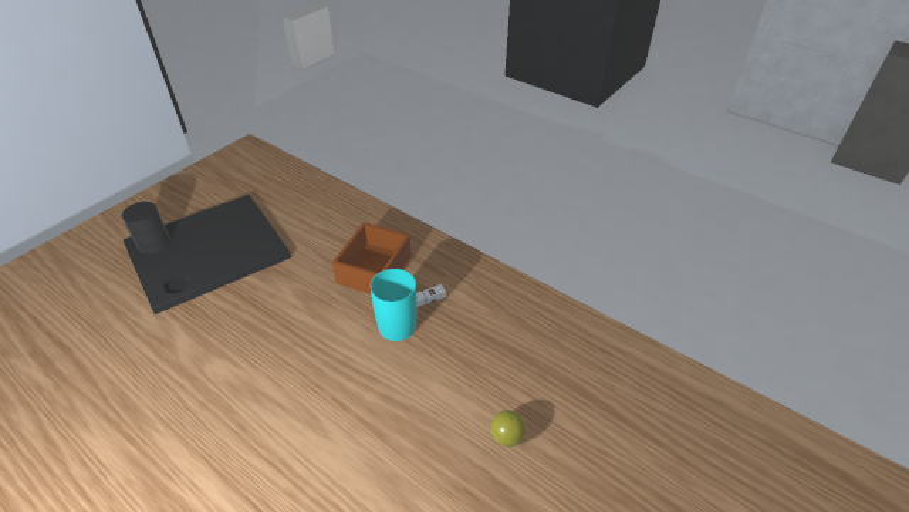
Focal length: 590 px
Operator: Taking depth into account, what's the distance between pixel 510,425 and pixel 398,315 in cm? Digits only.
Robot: 19
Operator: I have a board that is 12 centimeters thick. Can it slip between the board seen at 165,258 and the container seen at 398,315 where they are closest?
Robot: Yes.
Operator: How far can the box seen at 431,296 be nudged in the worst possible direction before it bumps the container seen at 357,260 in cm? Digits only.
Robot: 3
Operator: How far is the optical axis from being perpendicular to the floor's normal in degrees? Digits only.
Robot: 44
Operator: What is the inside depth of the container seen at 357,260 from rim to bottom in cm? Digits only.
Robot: 4
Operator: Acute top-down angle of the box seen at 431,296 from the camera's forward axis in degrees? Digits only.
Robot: 65
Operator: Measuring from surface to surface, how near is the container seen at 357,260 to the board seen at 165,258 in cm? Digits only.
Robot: 9
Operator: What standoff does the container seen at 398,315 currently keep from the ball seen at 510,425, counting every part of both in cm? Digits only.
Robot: 17
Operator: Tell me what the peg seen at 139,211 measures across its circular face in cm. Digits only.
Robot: 5
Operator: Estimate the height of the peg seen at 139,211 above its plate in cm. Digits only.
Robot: 6
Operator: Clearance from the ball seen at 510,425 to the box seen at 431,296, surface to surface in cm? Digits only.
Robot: 21
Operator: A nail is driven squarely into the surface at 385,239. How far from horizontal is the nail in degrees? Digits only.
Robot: 1
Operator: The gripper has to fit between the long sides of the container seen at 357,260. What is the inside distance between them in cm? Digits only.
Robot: 7
